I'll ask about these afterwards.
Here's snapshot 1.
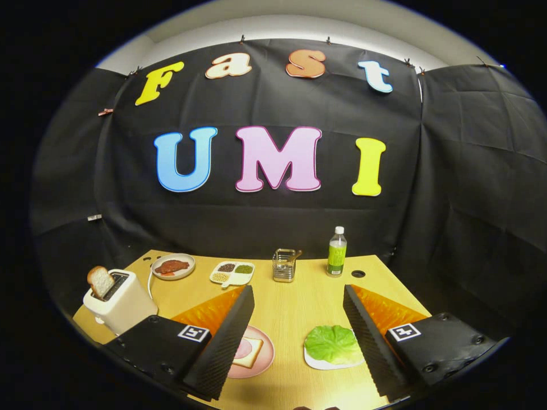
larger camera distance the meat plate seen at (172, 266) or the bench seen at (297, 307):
the meat plate
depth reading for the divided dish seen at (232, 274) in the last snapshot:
0.639 m
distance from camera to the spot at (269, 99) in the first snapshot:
0.713 m
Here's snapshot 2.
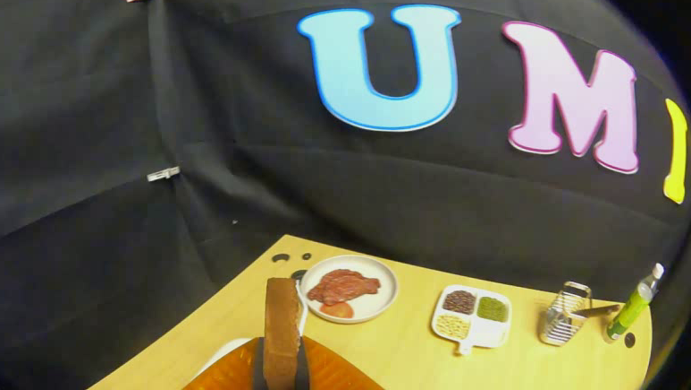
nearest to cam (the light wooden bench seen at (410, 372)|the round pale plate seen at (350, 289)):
the light wooden bench
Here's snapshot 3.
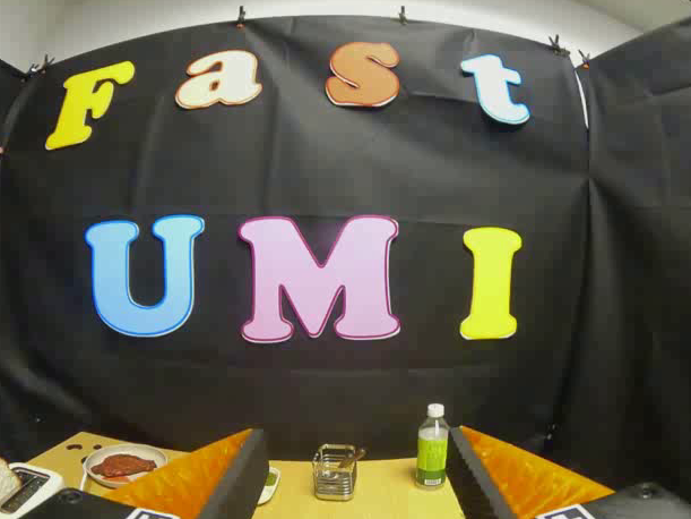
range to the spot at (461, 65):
0.943 m
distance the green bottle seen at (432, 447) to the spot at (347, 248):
0.516 m
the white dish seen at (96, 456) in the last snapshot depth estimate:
0.589 m
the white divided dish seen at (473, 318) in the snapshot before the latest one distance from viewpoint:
0.472 m
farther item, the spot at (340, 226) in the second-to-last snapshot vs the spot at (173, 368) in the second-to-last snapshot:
the spot at (340, 226) in the second-to-last snapshot
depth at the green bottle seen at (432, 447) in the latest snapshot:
0.579 m
